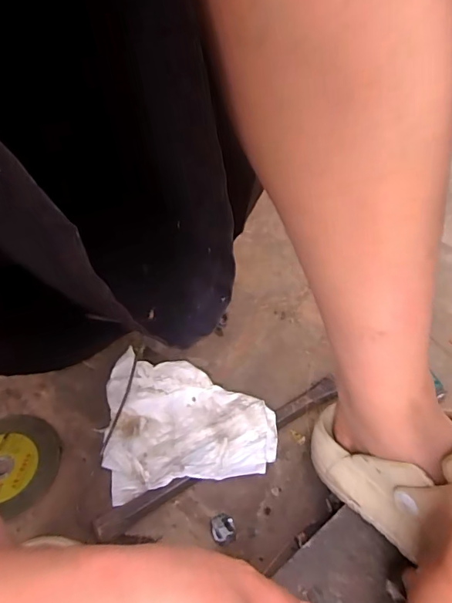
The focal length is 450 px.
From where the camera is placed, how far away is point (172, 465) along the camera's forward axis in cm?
39.7

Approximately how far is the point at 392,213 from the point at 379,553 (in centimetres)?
24.4

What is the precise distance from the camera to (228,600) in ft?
0.648

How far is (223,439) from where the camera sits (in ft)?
1.360

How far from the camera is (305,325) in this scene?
52.3cm

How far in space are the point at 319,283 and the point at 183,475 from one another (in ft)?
0.729

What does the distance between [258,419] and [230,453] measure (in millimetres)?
40

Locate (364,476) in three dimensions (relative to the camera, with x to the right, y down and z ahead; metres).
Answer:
(0.098, 0.124, 0.319)

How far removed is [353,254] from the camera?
0.239 meters

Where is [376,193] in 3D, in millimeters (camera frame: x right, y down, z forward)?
(73, -52, 216)

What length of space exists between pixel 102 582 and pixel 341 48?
0.238 m

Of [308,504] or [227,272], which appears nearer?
[227,272]

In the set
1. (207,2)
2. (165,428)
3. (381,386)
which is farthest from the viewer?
(165,428)

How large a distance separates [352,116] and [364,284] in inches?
3.53

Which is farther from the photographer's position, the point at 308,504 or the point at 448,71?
the point at 308,504

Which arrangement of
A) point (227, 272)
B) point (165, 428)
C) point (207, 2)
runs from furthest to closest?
point (165, 428) > point (227, 272) > point (207, 2)

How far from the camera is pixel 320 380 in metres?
0.472

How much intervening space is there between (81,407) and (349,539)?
0.279 meters

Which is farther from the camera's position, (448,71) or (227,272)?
(227,272)

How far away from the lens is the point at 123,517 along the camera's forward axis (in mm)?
379

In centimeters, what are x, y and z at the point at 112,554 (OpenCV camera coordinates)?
(-4.9, 10.9, 19.3)

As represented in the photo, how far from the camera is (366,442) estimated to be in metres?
0.308

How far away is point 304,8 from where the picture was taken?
0.173 metres
